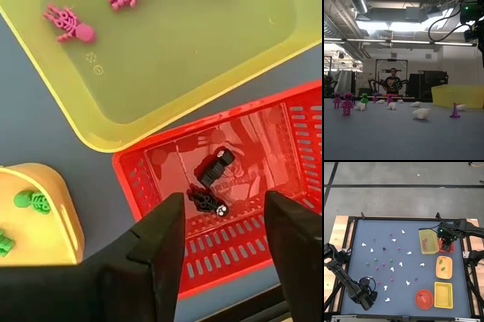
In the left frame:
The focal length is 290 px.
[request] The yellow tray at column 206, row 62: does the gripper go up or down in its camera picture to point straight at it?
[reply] Up
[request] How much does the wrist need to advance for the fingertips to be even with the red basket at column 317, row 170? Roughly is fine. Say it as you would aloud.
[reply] One hundred twenty-one millimetres
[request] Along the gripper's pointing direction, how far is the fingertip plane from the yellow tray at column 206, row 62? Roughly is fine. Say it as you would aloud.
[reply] One hundred thirty-nine millimetres
